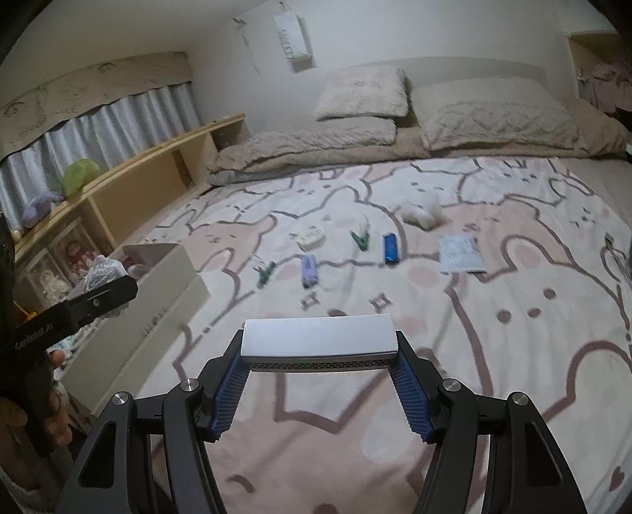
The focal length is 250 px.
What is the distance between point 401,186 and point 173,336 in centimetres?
59.2

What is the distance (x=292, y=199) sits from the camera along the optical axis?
2.386 feet

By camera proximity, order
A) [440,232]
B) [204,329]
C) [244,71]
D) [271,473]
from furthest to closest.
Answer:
1. [244,71]
2. [440,232]
3. [204,329]
4. [271,473]

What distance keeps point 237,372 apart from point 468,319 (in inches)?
10.13

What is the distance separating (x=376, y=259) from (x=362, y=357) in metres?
0.306

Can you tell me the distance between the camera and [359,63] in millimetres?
982

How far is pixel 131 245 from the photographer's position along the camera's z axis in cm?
45.9

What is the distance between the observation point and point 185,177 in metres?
1.257

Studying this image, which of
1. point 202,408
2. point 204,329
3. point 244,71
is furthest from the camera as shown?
point 244,71

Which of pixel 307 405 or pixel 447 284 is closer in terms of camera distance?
pixel 307 405

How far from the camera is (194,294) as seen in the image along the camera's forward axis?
402 millimetres

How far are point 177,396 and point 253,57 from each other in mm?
1582

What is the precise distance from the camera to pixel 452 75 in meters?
0.853

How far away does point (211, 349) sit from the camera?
12.48 inches

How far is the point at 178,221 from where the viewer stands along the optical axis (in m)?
0.858

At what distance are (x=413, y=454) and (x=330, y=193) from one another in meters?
0.625

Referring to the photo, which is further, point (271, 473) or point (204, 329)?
point (204, 329)

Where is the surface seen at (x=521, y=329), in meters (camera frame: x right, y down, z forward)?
(0.225, 0.075, 0.203)

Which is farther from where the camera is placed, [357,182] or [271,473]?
[357,182]

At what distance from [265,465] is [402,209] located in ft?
1.500

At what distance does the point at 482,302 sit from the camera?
256mm

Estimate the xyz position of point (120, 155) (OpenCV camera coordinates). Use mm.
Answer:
(-960, -516, 905)

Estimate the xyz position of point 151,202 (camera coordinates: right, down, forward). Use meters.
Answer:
(-0.818, -0.280, 1.054)
